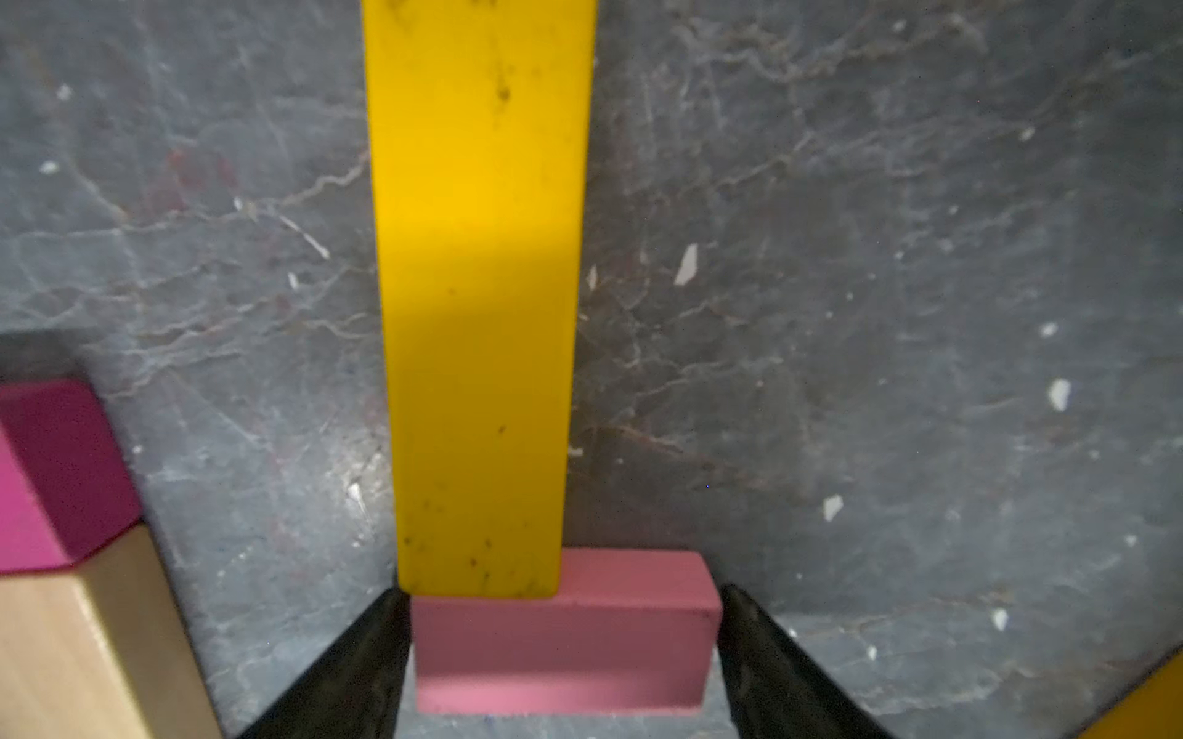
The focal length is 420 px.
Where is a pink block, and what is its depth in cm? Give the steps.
Pixel: (563, 645)
Edges: (412, 632), (718, 630)
Apparent size = √((718 − 412)² + (632 − 630)²) = 306 px
True size ≈ 6.0 cm
Distance = focal length × true size ÷ apparent size = 420 × 6.0 ÷ 306 = 8.2 cm
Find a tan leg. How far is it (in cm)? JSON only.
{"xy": [84, 652], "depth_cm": 7.7}
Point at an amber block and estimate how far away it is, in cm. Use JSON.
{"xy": [478, 287], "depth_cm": 6.2}
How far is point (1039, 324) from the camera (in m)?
0.082
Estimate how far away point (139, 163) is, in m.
0.067
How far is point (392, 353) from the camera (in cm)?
6.4
